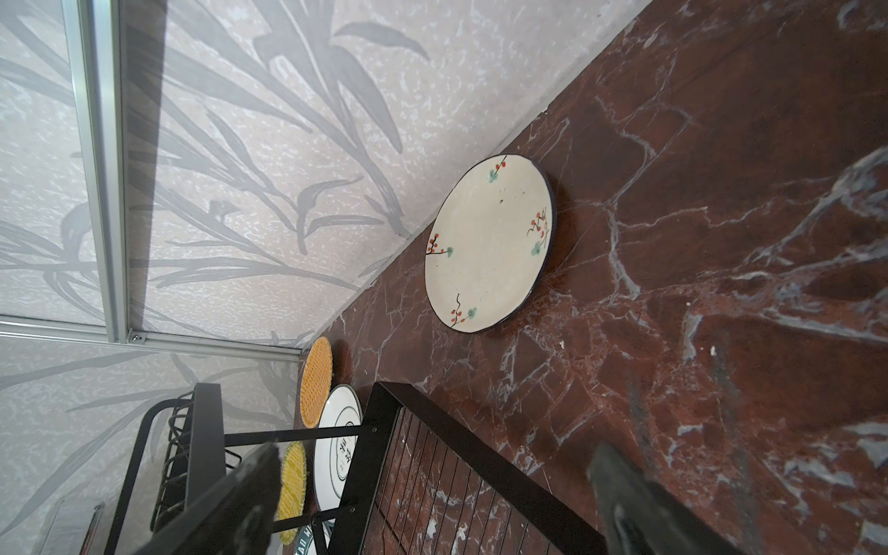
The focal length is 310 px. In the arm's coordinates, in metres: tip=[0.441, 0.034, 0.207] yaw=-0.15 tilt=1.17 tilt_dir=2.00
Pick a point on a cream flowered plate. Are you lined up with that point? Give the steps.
Cream flowered plate: at (495, 224)
Spot straight below the gripper: (671, 443)
Error right in the picture ~ -0.119 m
Error up in the picture ~ 0.212 m
Picture right, in the arm's axes = (cos(yaw), sin(yaw)) = (cos(-0.15), sin(-0.15)) = (0.989, -0.149)
Picture up, in the arm's axes = (-sin(yaw), cos(yaw)) = (0.149, 0.989)
Move = error right * picture right + error up * picture up = -0.119 * (0.989, -0.149) + 0.212 * (0.149, 0.989) = (-0.086, 0.227) m
Goal = tip + move = (0.441, 0.034) + (-0.086, 0.227) = (0.355, 0.261) m
Distance to move = sqrt((-0.086)**2 + 0.227**2) = 0.243 m
Lined up (within 0.02 m)? 0.243 >= 0.02, so no
